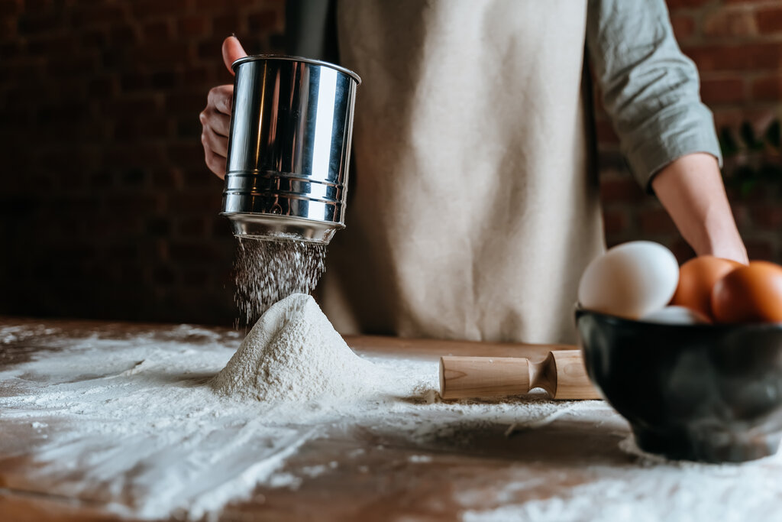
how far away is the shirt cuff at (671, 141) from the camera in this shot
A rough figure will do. ~105 cm
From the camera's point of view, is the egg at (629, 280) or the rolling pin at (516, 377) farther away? The rolling pin
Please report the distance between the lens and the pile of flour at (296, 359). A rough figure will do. ~75 cm
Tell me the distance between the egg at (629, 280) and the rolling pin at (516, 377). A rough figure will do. ~17 cm
